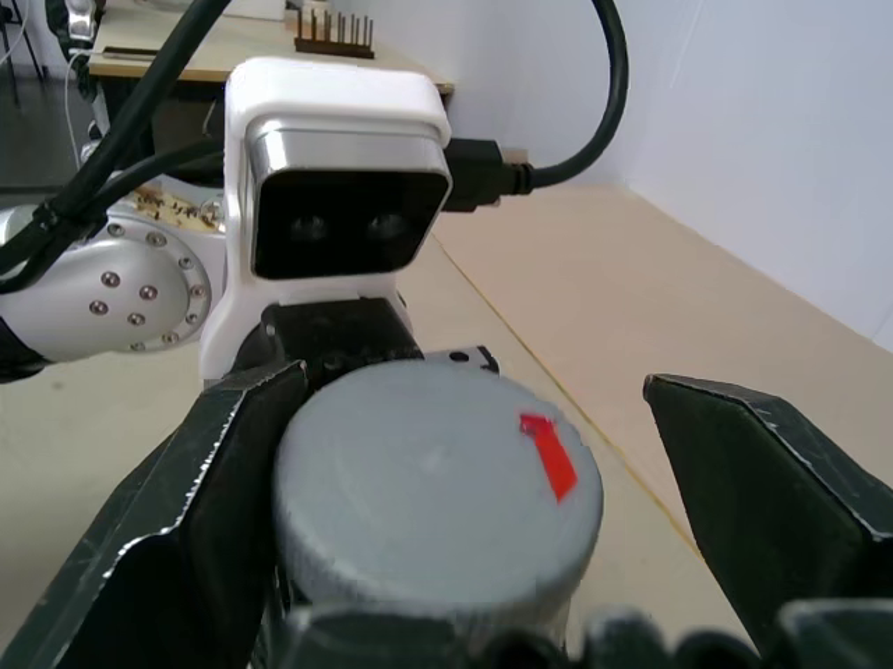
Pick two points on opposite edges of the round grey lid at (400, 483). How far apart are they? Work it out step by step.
Real size ≈ 4.6 cm
Edges: (275, 474), (602, 499)
Size in the image = √((602 − 275)² + (499 − 474)²) = 328 px
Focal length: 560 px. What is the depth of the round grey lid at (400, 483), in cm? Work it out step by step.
Depth = focal length × real size ÷ size in the image = 560 × 4.6 ÷ 328 = 7.9 cm
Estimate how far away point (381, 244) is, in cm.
13.4
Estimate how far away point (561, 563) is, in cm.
7.0
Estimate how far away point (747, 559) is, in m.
0.073
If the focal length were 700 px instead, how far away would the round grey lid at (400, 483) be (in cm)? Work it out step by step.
Depth = focal length × real size ÷ size in the image = 700 × 4.6 ÷ 328 = 9.8 cm
